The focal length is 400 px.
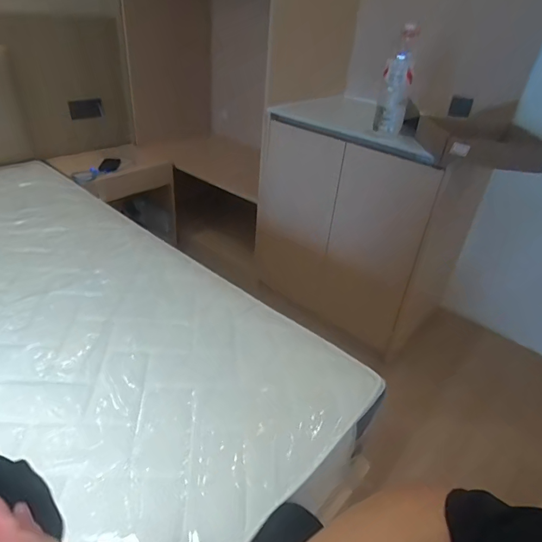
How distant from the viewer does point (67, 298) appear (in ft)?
3.529

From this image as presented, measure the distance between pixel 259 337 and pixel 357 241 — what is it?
26.24 inches

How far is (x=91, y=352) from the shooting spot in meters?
0.945

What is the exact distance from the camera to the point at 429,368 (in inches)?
67.74

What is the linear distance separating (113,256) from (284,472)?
34.00 inches

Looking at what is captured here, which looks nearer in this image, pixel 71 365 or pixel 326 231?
pixel 71 365

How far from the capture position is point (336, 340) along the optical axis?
5.823 ft

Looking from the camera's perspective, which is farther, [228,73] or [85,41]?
[228,73]

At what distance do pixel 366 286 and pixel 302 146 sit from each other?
59.9cm

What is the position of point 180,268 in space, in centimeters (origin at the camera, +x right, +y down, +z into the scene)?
(-28.7, -0.8, 126.4)

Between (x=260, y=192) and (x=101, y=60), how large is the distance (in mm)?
921

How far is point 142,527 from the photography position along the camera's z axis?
662mm

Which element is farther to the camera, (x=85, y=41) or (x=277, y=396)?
(x=85, y=41)

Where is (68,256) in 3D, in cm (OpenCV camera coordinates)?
(-63.9, -4.5, 125.3)

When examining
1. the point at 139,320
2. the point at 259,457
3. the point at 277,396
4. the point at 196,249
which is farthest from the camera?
the point at 196,249

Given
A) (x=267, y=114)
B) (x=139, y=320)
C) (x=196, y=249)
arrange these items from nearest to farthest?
(x=139, y=320), (x=267, y=114), (x=196, y=249)

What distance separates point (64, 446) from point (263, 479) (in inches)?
15.10

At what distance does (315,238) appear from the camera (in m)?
1.660

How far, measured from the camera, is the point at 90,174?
172.7 cm

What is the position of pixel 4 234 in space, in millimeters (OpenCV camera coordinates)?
(-873, -118, 1303)

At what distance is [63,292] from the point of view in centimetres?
109.4

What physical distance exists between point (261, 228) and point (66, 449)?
1241 millimetres

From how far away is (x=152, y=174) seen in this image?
198.2 cm
